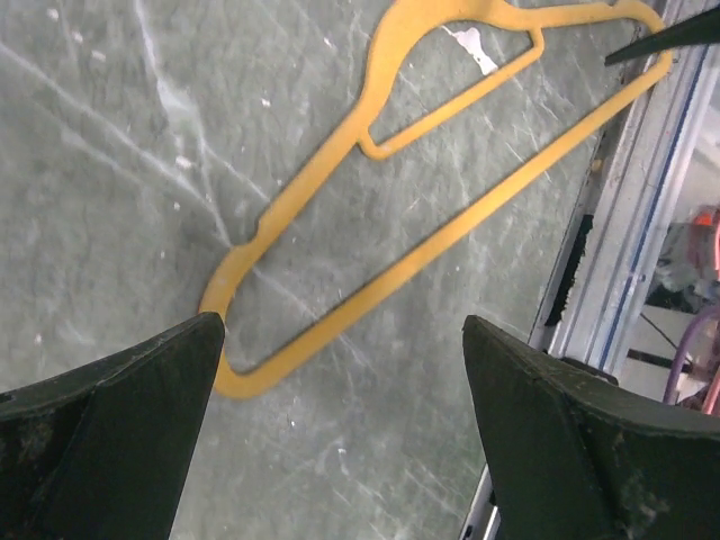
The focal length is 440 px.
1. For this photo, is the point at (420,191) or the point at (73,163) closer to the camera?
The point at (73,163).
2. How far into the scene is the point at (153,455), counting from the camera (cm)?
10.5 cm.
3. Depth to the point at (387,221), please. Give it in cm.
25.0 cm.
4. Please report the distance between the lens and the point at (474,225). Give it in cm.
27.4 cm.
